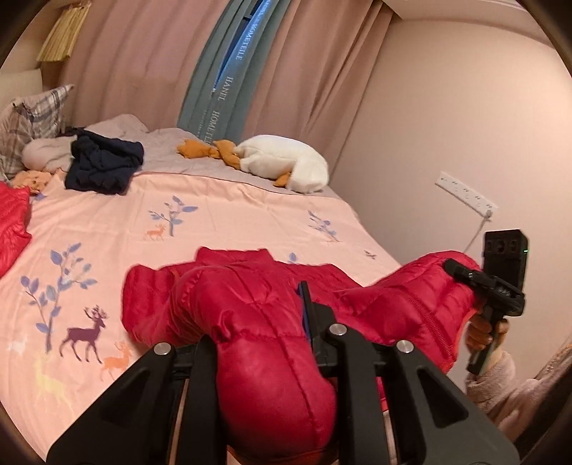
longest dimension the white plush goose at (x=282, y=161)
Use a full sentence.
Lengthwise, the white plush goose at (x=282, y=161) comes in at around 48.6 cm.

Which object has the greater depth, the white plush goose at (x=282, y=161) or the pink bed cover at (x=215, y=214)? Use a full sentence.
Comparing how far the white plush goose at (x=282, y=161) and the pink bed cover at (x=215, y=214) are from the camera, the farther is the white plush goose.

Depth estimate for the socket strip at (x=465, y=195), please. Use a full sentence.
The photo places the socket strip at (x=465, y=195) at a depth of 87.9 cm.

